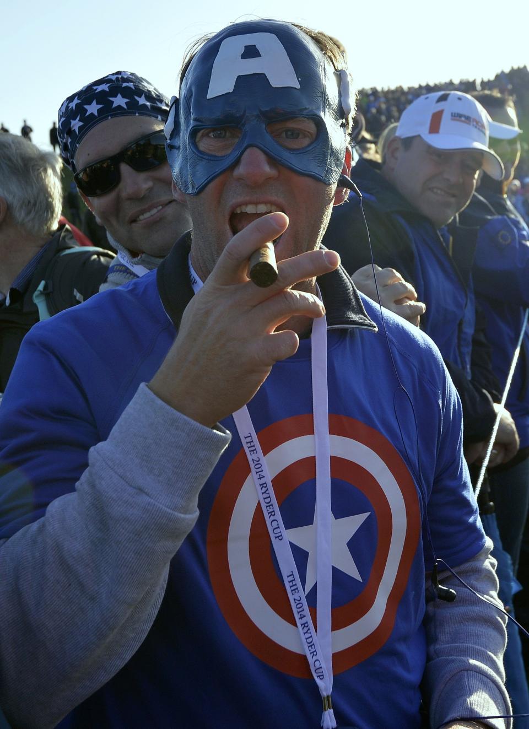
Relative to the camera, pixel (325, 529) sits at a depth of 118 centimetres.
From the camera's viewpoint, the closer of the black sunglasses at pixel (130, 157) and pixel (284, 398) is pixel (284, 398).
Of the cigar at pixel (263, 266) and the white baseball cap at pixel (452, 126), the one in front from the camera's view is the cigar.
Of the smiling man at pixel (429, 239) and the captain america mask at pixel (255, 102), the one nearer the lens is the captain america mask.
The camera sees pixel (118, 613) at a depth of 102 centimetres.
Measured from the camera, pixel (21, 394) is 112 centimetres away.
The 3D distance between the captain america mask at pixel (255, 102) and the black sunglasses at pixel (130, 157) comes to 44 centimetres.
